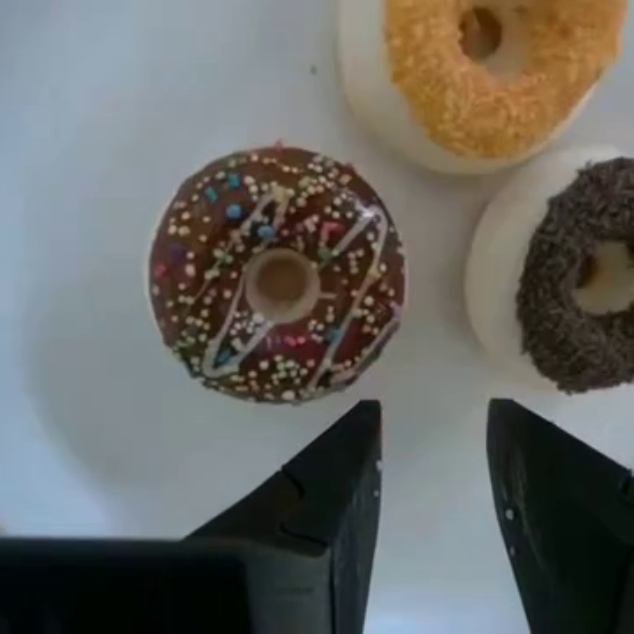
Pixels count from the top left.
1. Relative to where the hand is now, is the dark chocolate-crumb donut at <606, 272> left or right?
right
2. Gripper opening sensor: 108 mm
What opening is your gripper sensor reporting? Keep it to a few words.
108 mm
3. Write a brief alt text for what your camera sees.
Three donuts near a black gripper
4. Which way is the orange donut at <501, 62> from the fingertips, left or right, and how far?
right: 0.5 inches
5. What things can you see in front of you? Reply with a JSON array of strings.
["brown donut with colourful sprinkles and pale zigzag icing", "donut with golden-orange crumb topping", "donut with dark brown flake topping", "black gripper fingers", "white surface"]
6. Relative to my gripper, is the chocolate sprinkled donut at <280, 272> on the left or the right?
left
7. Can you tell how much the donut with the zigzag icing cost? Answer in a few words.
No, the photo can't show that.
